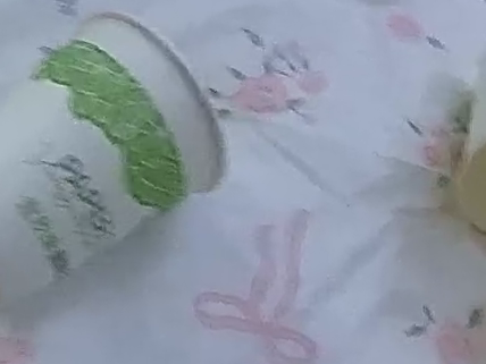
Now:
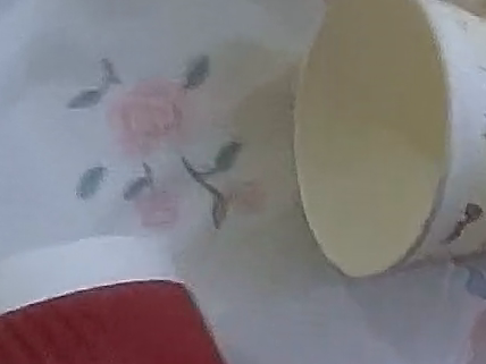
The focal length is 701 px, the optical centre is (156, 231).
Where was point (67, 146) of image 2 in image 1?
[408, 360]
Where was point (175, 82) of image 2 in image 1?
[464, 322]
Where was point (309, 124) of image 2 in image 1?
out of view
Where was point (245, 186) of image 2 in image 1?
out of view
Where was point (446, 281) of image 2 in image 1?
out of view
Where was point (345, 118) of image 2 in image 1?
out of view
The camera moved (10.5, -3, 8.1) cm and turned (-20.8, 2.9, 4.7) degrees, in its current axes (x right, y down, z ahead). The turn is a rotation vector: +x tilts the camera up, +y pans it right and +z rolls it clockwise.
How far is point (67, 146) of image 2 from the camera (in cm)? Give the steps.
In image 1: (408, 360)
Lens distortion: too large to triangulate
Estimated depth ≈ 17.4 cm
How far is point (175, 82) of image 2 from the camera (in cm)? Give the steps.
In image 1: (464, 322)
Lens distortion: too large to triangulate
Estimated depth ≈ 18.3 cm
